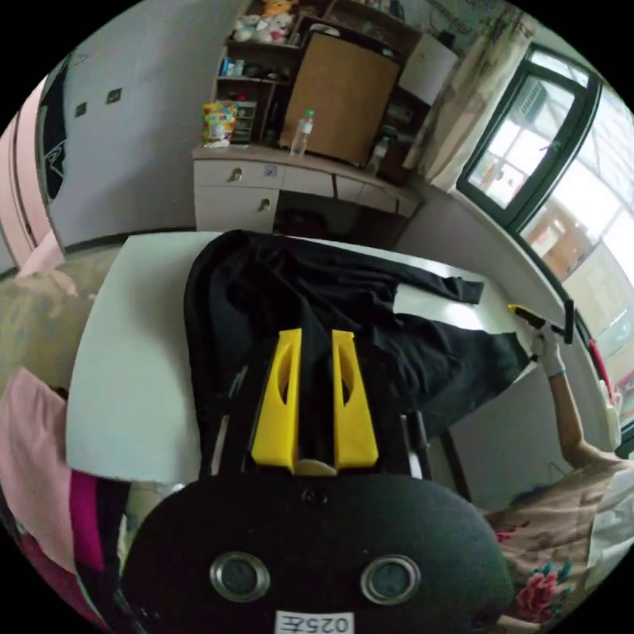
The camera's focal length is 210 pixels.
Q: The spot at column 179, row 428 — depth?
Options: 0.13 metres | 0.19 metres
A: 0.19 metres
Q: So how far is the spot at column 308, row 255 from the spot at column 452, row 222?
Options: 1.06 metres | 0.59 metres
A: 1.06 metres
Q: Which of the spot at column 298, row 165 and the spot at column 308, row 255 is at the front, depth-wise?
Options: the spot at column 308, row 255 | the spot at column 298, row 165
A: the spot at column 308, row 255
Q: Which is farther out, the spot at column 355, row 236 or the spot at column 202, row 242?
Options: the spot at column 355, row 236 | the spot at column 202, row 242
A: the spot at column 355, row 236
Q: Estimate depth: the spot at column 303, row 494.
Options: 0.04 metres | 0.09 metres
A: 0.04 metres
Q: From this vantage point, how far off is the spot at column 452, row 222?
Options: 0.98 metres | 2.00 metres
A: 0.98 metres
Q: How far apart are the spot at column 303, row 494 and the spot at column 355, row 236 in real space, point to point?
Options: 1.97 metres | 3.89 metres
A: 1.97 metres
